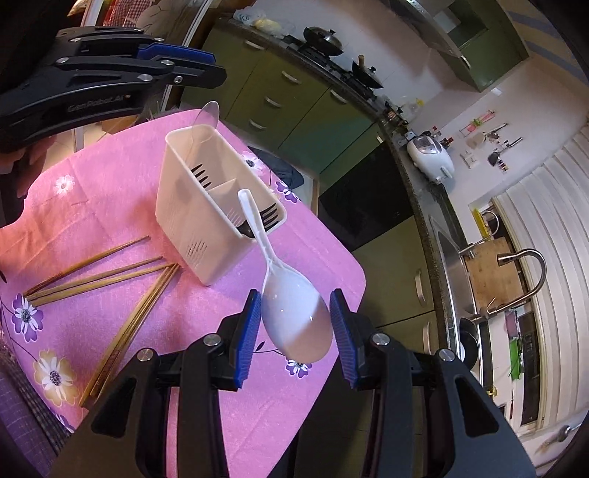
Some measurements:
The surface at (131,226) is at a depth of 26.8 cm.
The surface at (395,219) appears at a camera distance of 91.1 cm.
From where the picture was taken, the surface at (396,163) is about 102.5 cm away.
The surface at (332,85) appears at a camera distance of 117.4 cm.
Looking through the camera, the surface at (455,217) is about 116.5 cm away.
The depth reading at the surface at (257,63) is 108.2 cm.
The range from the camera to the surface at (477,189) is 106.3 cm.
